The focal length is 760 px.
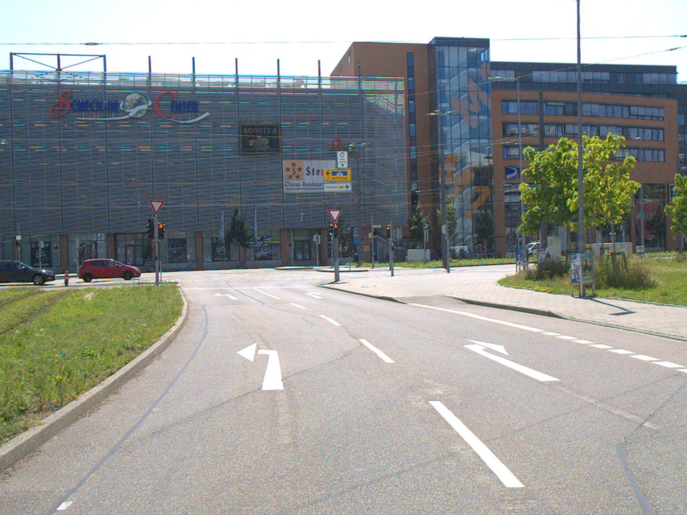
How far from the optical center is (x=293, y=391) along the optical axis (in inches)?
344

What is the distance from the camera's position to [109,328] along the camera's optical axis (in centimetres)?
1558

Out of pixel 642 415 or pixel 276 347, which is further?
pixel 276 347

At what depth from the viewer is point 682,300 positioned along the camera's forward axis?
1886 cm

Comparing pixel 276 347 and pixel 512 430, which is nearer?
pixel 512 430

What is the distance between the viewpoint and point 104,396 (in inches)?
325

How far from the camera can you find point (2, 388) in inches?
338

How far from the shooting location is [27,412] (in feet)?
23.7

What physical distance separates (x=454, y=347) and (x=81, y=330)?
7.64m

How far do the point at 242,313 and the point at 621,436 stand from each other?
1584 centimetres

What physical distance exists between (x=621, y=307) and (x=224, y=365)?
38.0 ft

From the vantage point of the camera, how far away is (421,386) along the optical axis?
8996 millimetres

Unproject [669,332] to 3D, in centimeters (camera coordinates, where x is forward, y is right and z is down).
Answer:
(1401, 609, 133)

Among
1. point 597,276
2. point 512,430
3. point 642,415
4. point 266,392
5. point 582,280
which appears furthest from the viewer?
point 597,276

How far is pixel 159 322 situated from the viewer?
650 inches

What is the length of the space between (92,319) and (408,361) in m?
10.2

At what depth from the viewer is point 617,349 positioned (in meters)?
11.7

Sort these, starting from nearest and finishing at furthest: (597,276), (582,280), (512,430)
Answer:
(512,430) < (582,280) < (597,276)

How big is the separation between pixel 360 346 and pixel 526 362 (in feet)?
10.9

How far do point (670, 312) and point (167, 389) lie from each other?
12.1 meters

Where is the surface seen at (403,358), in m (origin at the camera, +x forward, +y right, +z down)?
(11.27, 0.89, 1.44)

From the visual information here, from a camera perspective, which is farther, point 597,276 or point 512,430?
point 597,276

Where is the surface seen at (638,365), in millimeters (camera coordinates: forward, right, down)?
(10213, 4015, 1394)
